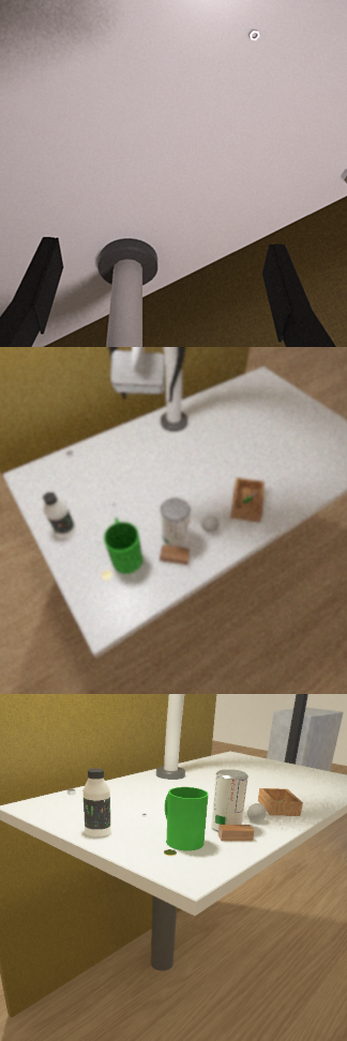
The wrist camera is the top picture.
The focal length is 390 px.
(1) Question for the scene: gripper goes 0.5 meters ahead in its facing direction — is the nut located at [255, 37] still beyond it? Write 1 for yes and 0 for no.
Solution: 0
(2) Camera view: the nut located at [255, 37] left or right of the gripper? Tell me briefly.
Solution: Compared with the jaws, the nut located at [255, 37] is off to the right.
